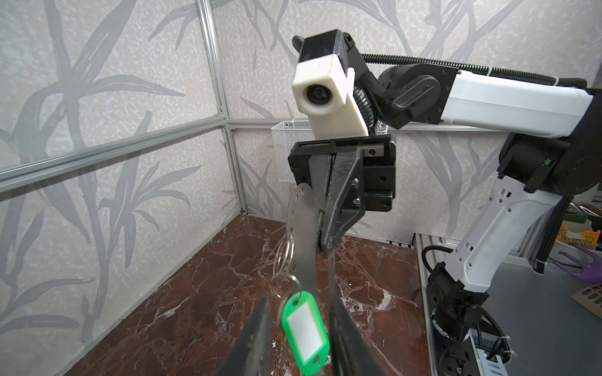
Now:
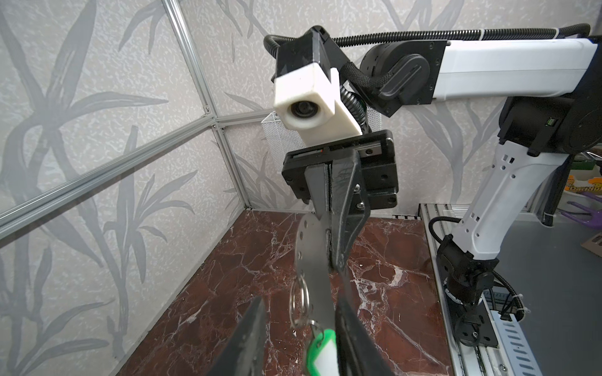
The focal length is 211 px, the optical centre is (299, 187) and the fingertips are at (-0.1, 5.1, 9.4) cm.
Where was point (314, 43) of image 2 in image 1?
[337, 39]
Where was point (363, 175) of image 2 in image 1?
[363, 173]
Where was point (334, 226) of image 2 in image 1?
[328, 210]
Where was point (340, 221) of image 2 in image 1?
[335, 206]
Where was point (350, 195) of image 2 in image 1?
[347, 185]
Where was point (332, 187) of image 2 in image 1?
[332, 175]
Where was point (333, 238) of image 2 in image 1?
[325, 220]
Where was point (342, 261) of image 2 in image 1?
[330, 243]
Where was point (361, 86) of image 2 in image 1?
[375, 96]
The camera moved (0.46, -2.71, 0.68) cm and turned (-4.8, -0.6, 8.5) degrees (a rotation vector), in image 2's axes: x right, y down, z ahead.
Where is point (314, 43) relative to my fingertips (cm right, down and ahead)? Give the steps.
In image 1: (337, 39)
Lens distortion: small
Without the rotation = (337, 39) rotated by (4.8, 0.6, -8.5) degrees = (317, 6)
Shift in y = 6 − 43 = -37 px
Pixels from centre = 6 − 187 = -181 px
Depth = (focal length × move down − pixels from centre × move ahead) / shift = (211 × (-2.71) − (-181) × 0.68) / (-37) = (-571.81 − (-123.08)) / (-37) = -448.73 / (-37) = 12.1 cm
Right of the camera ≈ 0.9 cm
Down from the camera ≈ -7.7 cm
Offset = (right, down, depth) − fingertips = (0.9, -7.7, 12.1) − (-0.1, 5.1, 9.4) = (1.0, -12.8, 2.7) cm
Between the fingers? no
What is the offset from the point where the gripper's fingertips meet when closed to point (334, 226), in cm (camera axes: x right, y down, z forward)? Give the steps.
In image 1: (328, 210)
Lens distortion: small
Without the rotation = (328, 210) rotated by (4.8, 0.6, -8.5) degrees = (332, 188)
Shift in y = 188 − 226 = -38 px
Pixels from centre = 188 − 187 = 1 px
Depth = (focal length × move down − pixels from centre × move ahead) / shift = (211 × (-2.71) − 1 × 0.68) / (-38) = (-571.81 − 0.68) / (-38) = -572.49 / (-38) = 15.1 cm
Right of the camera ≈ 2.5 cm
Down from the camera ≈ 2.6 cm
Offset = (right, down, depth) − fingertips = (2.5, 2.6, 15.1) − (-0.1, 5.1, 9.4) = (2.6, -2.5, 5.7) cm
Between the fingers? no
